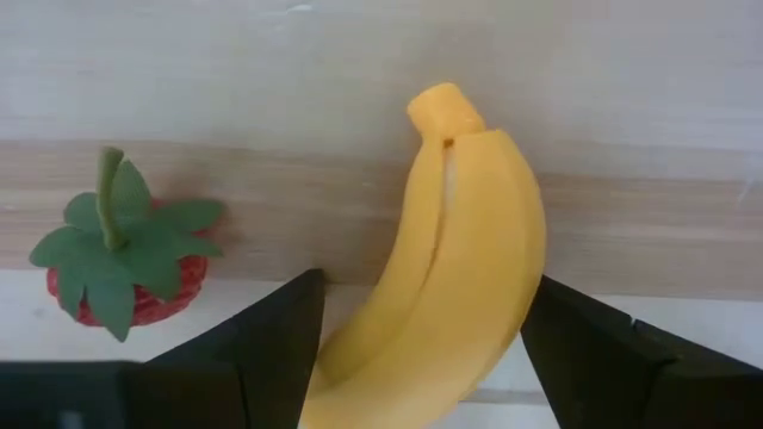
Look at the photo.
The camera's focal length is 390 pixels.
Prompt: To help a person at the camera spot the strawberry at column 121, row 256, should I tell them it's right or left of the yellow banana?
Response: left

Prompt: If the yellow banana were pushed toward the right edge of the photo, would it get horizontally farther from the strawberry at column 121, row 256?
Response: yes

